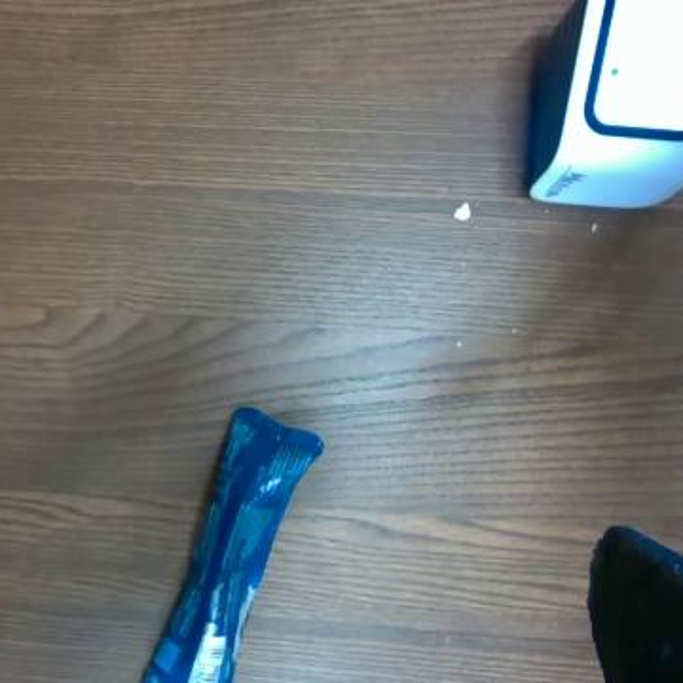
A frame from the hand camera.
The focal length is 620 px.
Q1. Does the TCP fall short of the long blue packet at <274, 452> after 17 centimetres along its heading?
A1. Yes.

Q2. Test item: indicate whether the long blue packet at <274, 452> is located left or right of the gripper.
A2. Right.

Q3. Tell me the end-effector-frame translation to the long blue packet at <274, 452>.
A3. 1.0 centimetres right, 15.2 centimetres down, 23.8 centimetres forward.

